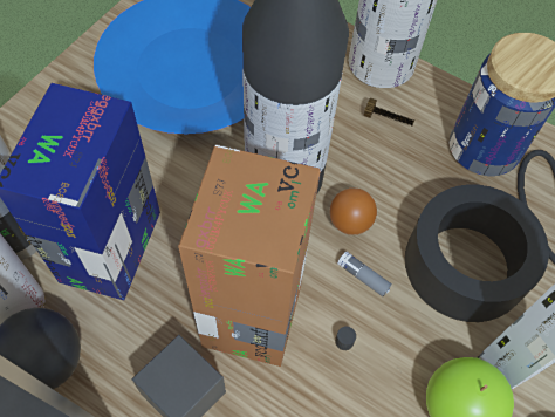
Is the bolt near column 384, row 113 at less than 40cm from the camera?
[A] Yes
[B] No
B
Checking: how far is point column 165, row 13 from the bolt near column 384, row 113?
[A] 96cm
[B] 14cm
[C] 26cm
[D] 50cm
C
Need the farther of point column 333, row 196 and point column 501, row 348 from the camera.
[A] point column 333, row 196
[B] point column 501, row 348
A
